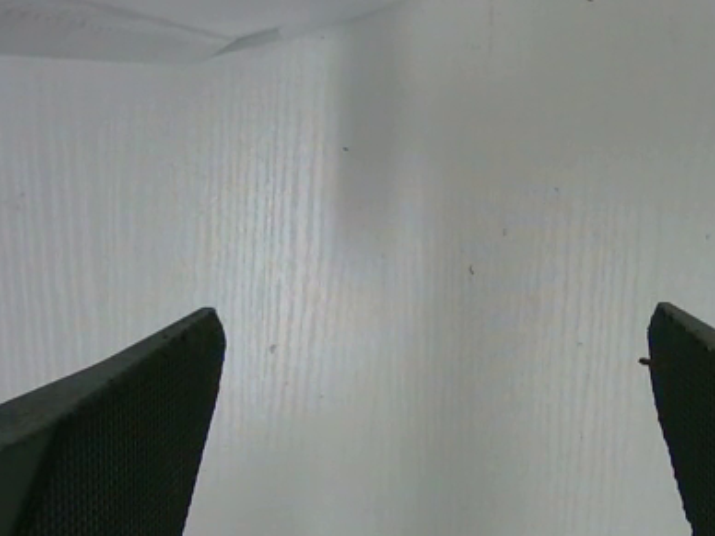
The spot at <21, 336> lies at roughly 11.8 inches from the camera.
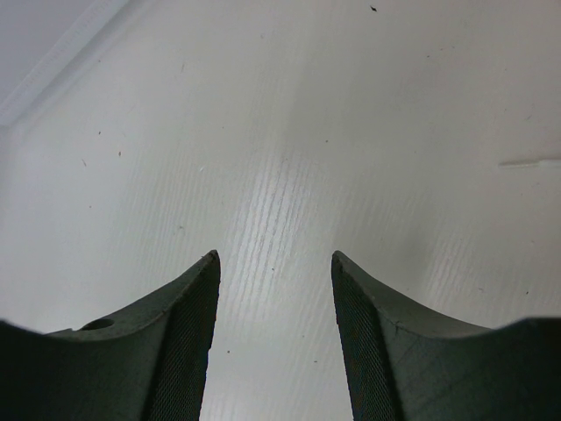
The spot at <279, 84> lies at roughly 9.1 inches from the camera.
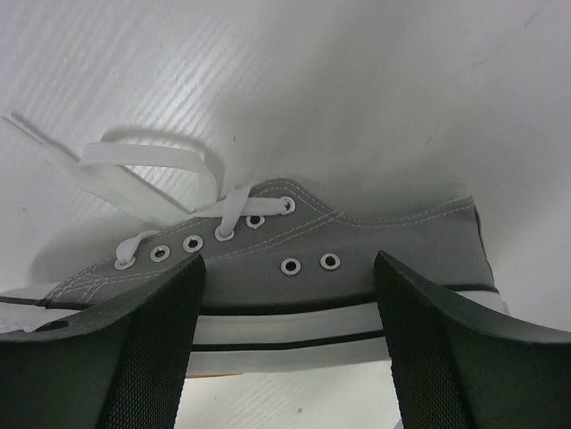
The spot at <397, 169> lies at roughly 7.0 inches from the camera.
